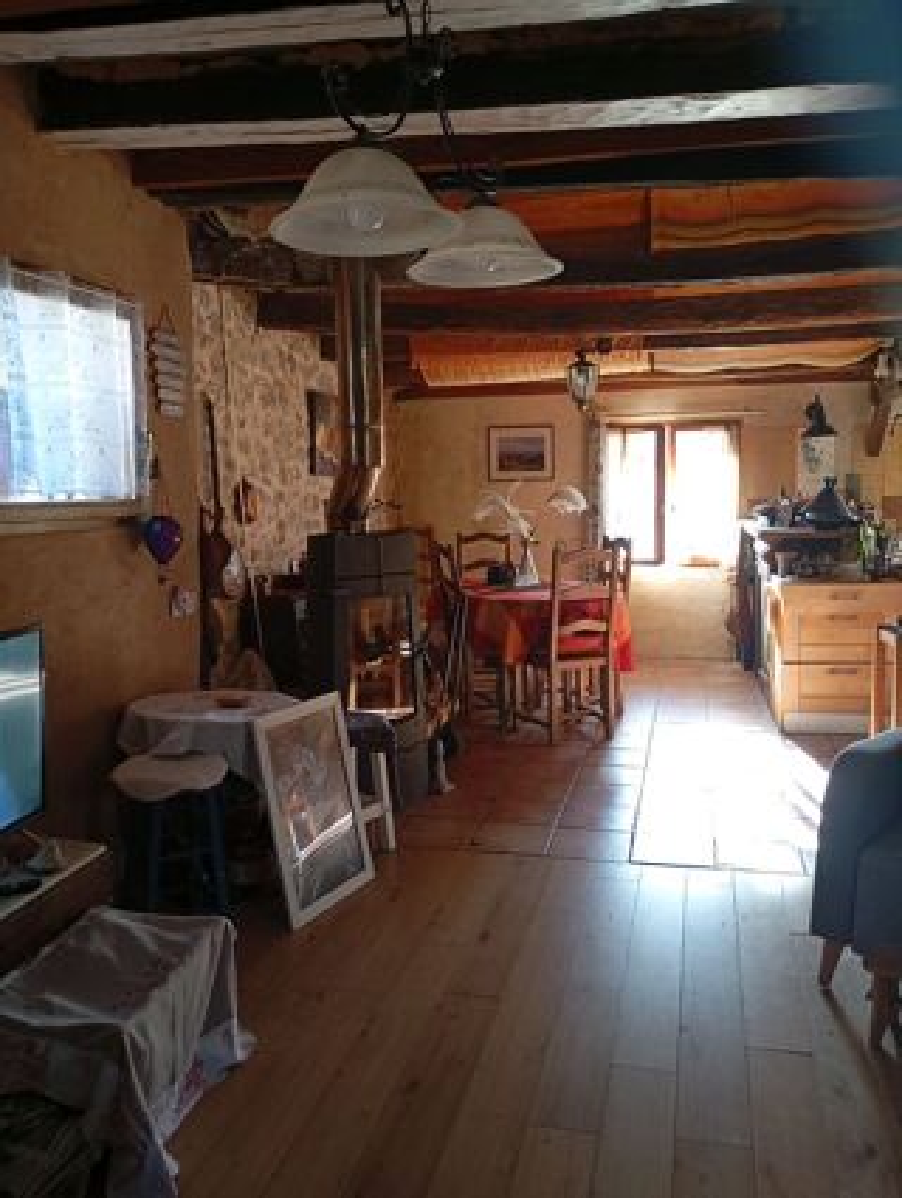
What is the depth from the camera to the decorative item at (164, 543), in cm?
367.1
